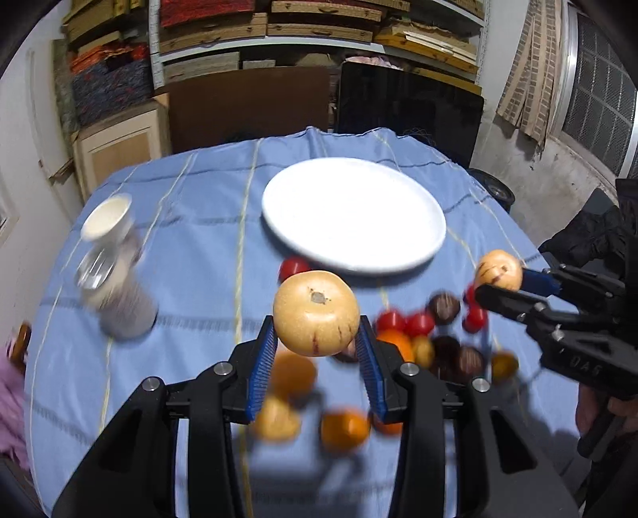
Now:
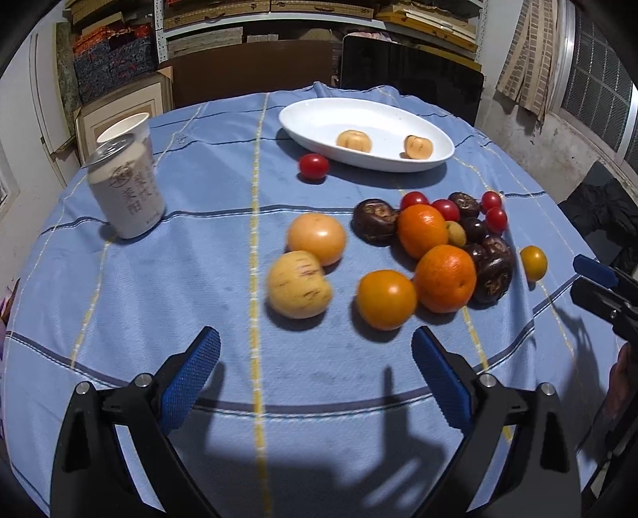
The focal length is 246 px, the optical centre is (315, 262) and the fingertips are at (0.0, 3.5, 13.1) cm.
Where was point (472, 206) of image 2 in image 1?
[450, 310]
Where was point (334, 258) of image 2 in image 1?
[306, 394]
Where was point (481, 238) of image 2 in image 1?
[452, 349]
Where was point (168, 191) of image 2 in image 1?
[157, 287]
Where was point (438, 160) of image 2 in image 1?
[424, 258]
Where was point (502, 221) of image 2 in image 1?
[479, 326]
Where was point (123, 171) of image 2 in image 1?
[111, 300]
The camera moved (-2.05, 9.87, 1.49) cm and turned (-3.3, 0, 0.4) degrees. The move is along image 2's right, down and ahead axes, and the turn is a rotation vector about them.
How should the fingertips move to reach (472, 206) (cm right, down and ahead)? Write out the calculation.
Match in image 1: (450, 310)
Lens distortion: too large to triangulate
Estimated depth ≈ 21.9 cm
Right of the camera ≈ 16.9 cm
Down from the camera ≈ -6.0 cm
Offset = (right, down, depth) - fingertips = (16.9, -6.0, 21.9) - (0.0, 3.5, 13.1) = (16.9, -9.5, 8.8) cm
Is that point where the fingertips would close? no
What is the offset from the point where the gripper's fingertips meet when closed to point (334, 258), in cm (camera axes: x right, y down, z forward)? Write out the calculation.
Match in image 1: (306, 394)
Lens distortion: too large to triangulate
Estimated depth ≈ 17.3 cm
Right of the camera = (x - centre x) * depth / focal length = (334 - 315) * 17.3 / 246 = 1.3 cm
Down from the camera = (y - centre y) * depth / focal length = (258 - 262) * 17.3 / 246 = -0.3 cm
Offset = (right, down, depth) - fingertips = (1.3, -0.3, 17.3) - (0.0, 3.5, 13.1) = (1.3, -3.8, 4.2) cm
Is that point where the fingertips would close? no
